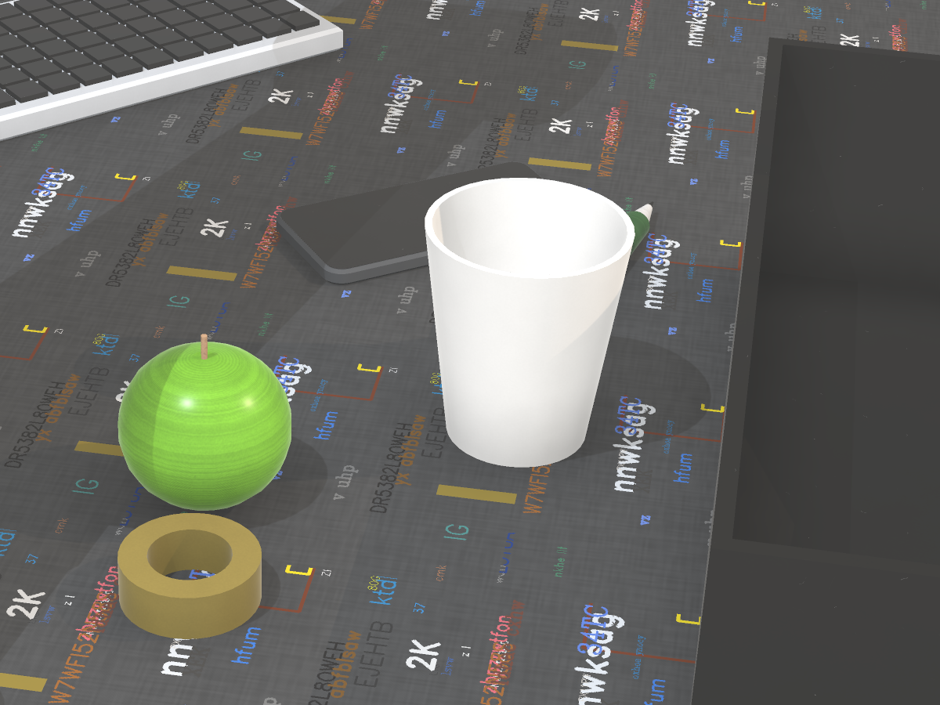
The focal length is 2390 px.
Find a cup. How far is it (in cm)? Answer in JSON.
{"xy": [519, 323], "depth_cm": 94.6}
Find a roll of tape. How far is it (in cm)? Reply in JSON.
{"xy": [192, 598], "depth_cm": 87.7}
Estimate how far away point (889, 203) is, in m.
1.111
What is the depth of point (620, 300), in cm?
111.5
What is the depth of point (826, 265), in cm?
113.3
